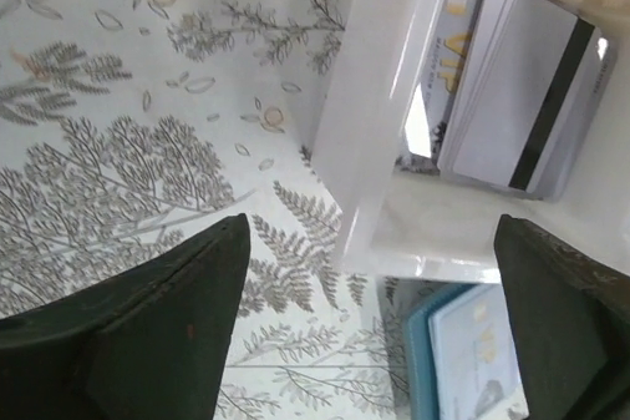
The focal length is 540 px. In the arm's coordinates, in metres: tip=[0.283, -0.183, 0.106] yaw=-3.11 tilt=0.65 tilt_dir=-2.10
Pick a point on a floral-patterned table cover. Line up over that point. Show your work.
Floral-patterned table cover: at (101, 6)
Going straight down, the gripper lands at: (360, 210)
Offset right in the image: about -0.068 m
Offset up in the image: about 0.056 m
Image right, in the arm's axes = (cos(yaw), sin(yaw)) = (cos(-3.11), sin(-3.11)) = (-1.000, -0.032)
Image up, in the arm's axes = (-sin(yaw), cos(yaw)) = (0.032, -1.000)
Move = offset right * image right + offset up * image up = -0.068 * (-1.000, -0.032) + 0.056 * (0.032, -1.000) = (0.070, -0.054) m
New position = tip + move = (0.283, -0.183) + (0.070, -0.054) = (0.353, -0.237) m
Distance to move = sqrt(0.070^2 + (-0.054)^2) = 0.088 m
Lined up to begin with (within 0.02 m)? 0.088 >= 0.02, so no
